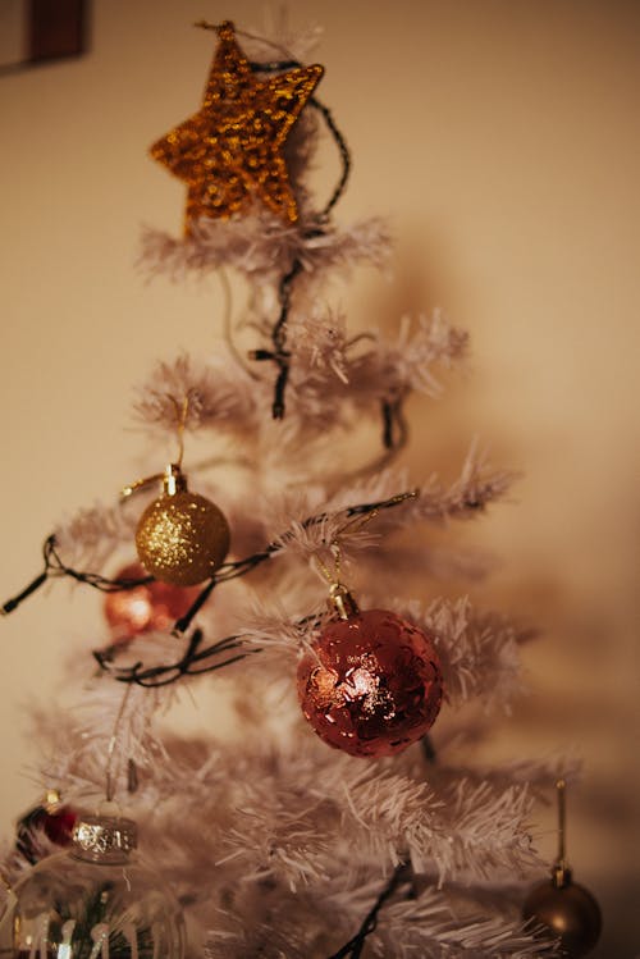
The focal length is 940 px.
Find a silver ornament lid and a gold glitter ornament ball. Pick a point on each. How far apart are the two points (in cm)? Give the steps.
Silver ornament lid: pixel (104, 839), depth ≈ 37.8 cm
Gold glitter ornament ball: pixel (182, 535), depth ≈ 39.4 cm
Offset across the image ≈ 12.5 cm
Depth offset = 39.4 - 37.8 = 1.6 cm
Total distance = √(offset across the image² + depth offset²) = √(12.5² + 1.6²) = 12.6 cm
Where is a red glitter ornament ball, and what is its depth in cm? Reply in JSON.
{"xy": [370, 684], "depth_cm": 34.7}
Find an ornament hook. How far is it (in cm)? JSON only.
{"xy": [562, 839], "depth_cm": 42.5}
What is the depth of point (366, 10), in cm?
56.7
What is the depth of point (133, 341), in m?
0.578
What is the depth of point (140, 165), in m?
0.594
